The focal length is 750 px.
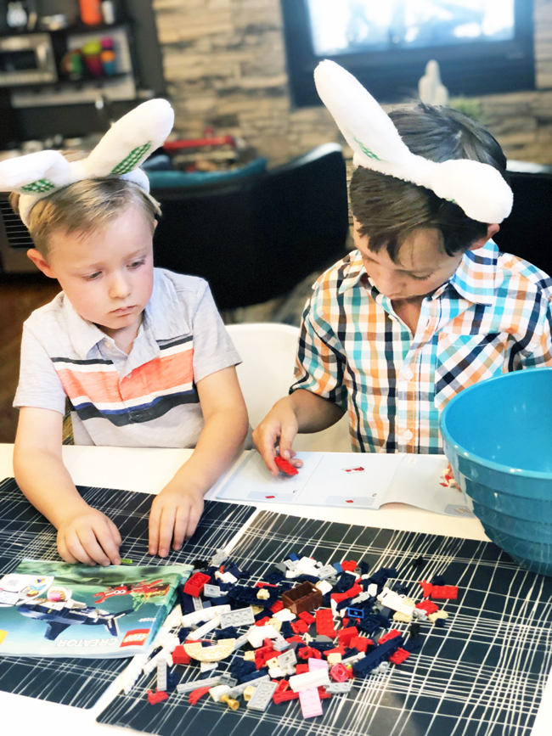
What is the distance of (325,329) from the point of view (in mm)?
1114

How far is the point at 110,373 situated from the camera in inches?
44.6

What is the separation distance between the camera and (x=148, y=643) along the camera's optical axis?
26.8 inches

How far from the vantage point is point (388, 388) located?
109cm

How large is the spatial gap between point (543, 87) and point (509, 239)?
8.93 ft

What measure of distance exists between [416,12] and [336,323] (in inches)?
138

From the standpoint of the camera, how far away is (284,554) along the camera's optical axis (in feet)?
2.57

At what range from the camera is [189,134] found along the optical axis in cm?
479

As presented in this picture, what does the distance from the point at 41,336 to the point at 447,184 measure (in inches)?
26.4

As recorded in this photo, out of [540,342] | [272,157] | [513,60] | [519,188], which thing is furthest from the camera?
[272,157]

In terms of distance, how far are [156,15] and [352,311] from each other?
4116mm

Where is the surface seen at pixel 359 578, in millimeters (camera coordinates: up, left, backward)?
(-203, -81, -726)

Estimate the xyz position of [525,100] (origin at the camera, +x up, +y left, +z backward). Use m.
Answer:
(1.43, -1.34, -4.04)

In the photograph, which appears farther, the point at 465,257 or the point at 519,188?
the point at 519,188

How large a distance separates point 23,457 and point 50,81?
426cm

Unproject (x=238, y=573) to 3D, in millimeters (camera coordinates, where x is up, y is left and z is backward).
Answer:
(-207, 38, -760)

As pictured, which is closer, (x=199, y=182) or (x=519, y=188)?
(x=519, y=188)

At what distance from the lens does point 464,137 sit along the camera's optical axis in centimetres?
85

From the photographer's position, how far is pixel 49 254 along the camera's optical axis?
3.41 ft

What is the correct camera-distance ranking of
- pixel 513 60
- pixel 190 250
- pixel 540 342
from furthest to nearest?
pixel 513 60, pixel 190 250, pixel 540 342

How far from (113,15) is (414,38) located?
1.82 m

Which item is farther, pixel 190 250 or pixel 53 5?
pixel 53 5

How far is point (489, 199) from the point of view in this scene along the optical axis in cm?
70
